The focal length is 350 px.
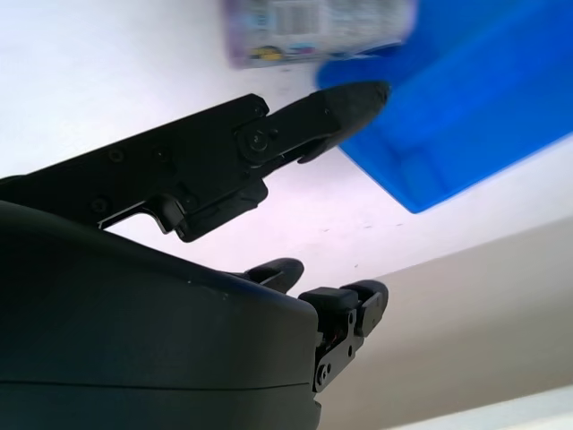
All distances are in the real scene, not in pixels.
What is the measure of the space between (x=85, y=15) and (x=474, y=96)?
1.033ft

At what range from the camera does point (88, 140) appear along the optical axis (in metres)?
0.30

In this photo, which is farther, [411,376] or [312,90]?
[411,376]

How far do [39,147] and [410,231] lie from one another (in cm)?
45.8

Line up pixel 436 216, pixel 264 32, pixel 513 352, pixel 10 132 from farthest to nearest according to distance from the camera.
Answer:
pixel 513 352, pixel 436 216, pixel 10 132, pixel 264 32

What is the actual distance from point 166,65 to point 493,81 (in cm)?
27.7

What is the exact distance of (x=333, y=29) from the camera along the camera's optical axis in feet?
0.65

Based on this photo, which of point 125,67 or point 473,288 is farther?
point 473,288

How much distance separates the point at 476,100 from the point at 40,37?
34.8 cm

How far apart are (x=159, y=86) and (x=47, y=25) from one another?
74 mm

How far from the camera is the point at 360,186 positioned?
423 mm

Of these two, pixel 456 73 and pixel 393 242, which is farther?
pixel 393 242

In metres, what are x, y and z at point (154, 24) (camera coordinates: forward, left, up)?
(0.227, 0.091, 0.124)

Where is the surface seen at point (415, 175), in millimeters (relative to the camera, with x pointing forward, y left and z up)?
(353, -122, 41)

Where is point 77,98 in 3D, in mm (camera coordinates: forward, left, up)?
(262, 163, 89)

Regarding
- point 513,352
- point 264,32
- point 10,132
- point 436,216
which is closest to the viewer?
point 264,32

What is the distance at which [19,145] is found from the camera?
0.29 metres

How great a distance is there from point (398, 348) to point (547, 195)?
0.45 metres

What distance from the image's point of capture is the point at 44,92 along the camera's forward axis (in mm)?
254

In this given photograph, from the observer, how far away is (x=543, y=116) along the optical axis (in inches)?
11.93

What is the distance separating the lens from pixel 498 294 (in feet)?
2.43

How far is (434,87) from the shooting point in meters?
0.31

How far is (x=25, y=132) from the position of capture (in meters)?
0.28
